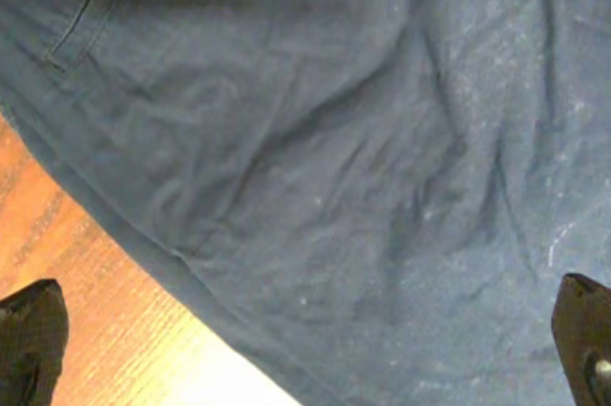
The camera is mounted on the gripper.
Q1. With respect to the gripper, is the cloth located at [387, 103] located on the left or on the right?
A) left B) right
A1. B)

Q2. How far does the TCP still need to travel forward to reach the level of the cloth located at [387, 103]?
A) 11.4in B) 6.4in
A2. B)

